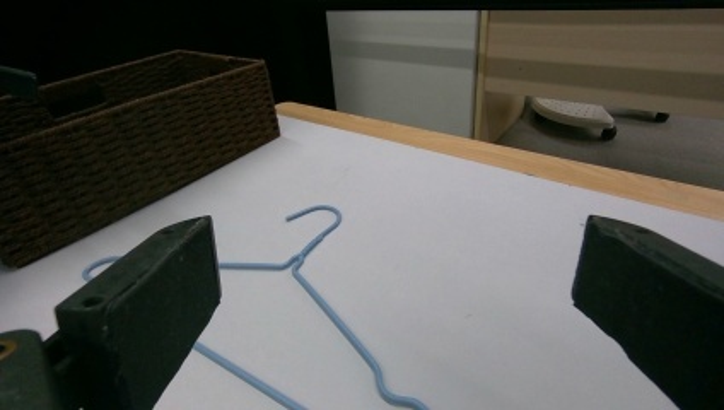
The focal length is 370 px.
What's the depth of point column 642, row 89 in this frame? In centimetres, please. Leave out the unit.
111.6
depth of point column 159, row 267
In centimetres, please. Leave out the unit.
6.9
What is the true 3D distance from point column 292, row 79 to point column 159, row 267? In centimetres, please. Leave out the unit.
153.8
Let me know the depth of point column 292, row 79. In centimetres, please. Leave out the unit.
149.7
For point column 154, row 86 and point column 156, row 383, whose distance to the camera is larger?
point column 154, row 86
